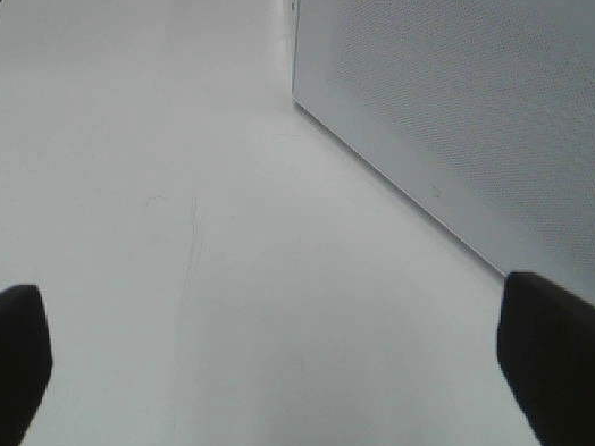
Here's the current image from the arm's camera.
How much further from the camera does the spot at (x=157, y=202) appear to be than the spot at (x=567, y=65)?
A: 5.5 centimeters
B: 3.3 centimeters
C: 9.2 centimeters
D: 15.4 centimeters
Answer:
D
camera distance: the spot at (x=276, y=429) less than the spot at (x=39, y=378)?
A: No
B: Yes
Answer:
A
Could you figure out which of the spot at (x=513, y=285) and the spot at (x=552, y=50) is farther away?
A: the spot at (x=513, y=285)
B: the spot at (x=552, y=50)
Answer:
B
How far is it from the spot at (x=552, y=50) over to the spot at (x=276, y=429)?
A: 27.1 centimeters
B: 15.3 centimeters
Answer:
A
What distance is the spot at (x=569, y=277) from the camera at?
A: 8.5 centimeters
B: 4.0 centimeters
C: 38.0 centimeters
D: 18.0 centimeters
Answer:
C
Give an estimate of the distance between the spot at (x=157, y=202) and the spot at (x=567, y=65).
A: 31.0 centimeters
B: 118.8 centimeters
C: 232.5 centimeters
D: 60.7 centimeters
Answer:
A
